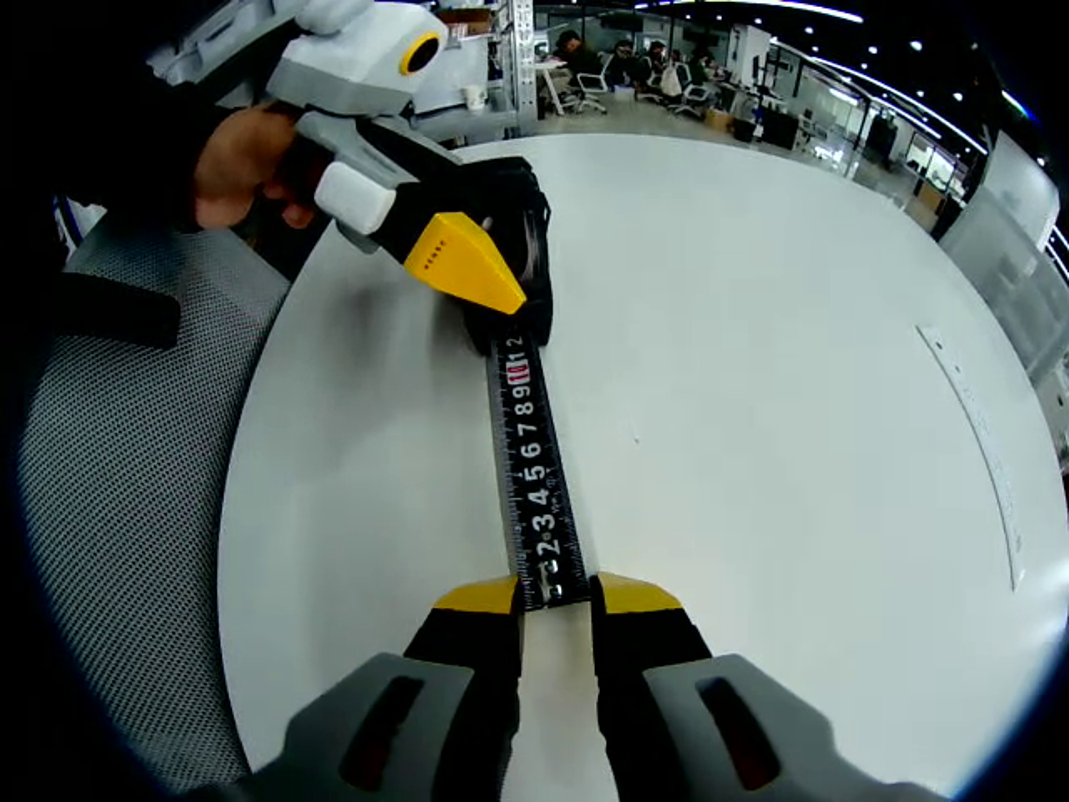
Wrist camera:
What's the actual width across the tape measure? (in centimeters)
Around 2.4 cm.
